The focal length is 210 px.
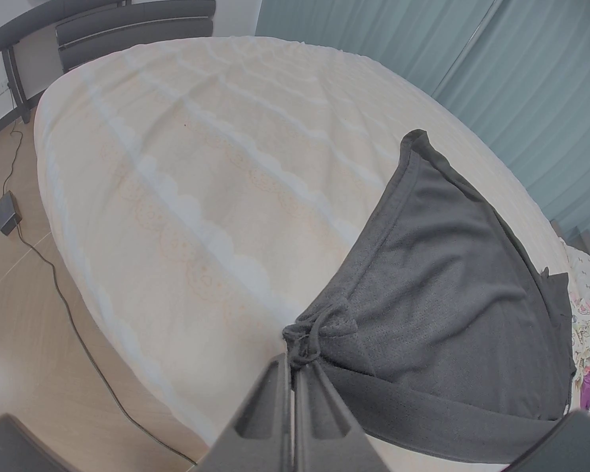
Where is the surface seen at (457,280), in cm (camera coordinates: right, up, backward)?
(13.6, -3.5, -14.3)

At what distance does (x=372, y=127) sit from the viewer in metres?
0.270

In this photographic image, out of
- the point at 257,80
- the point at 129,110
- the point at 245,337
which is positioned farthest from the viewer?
the point at 257,80

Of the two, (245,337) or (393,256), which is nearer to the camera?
(245,337)

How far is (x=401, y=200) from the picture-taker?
180 mm

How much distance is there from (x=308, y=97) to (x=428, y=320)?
30.0 centimetres

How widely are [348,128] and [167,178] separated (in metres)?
0.215

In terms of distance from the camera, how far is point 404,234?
0.153 meters

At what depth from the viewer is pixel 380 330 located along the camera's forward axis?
0.354 feet

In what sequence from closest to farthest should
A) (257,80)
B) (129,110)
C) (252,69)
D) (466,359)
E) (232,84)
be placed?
1. (466,359)
2. (129,110)
3. (232,84)
4. (257,80)
5. (252,69)

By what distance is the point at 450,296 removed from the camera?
13.3 cm

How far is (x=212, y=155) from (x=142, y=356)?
141 mm

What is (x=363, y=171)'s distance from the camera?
0.645ft

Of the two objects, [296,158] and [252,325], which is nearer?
[252,325]

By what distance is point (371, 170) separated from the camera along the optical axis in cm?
20.3

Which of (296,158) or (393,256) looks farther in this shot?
(296,158)

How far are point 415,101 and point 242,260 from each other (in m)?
0.778

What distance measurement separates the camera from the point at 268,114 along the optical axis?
8.02 inches

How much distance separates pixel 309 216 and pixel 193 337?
10.4cm

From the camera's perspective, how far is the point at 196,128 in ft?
0.528

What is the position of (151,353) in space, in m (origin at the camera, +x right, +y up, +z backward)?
(-0.068, -0.054, -0.075)

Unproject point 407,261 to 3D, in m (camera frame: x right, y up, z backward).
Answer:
(0.083, -0.018, -0.141)
